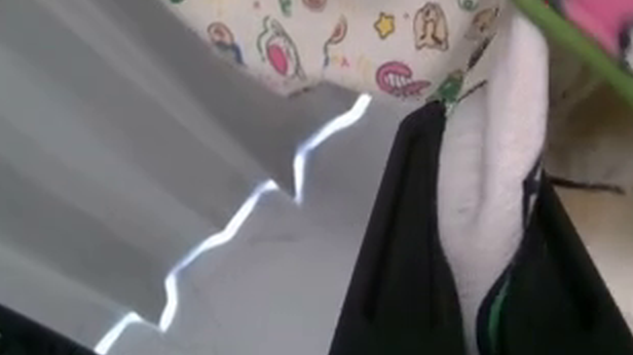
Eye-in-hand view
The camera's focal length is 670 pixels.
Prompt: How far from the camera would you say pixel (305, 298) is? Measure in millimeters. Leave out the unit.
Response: 1416

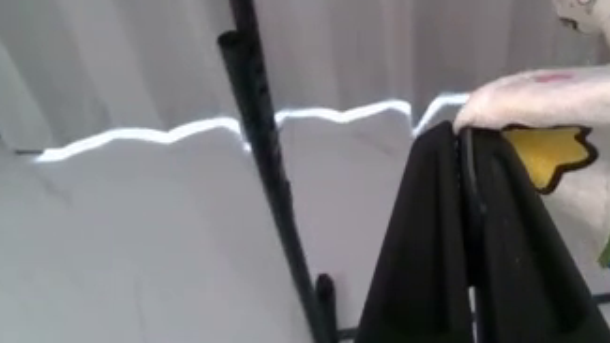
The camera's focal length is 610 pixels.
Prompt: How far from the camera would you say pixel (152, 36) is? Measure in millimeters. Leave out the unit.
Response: 1378

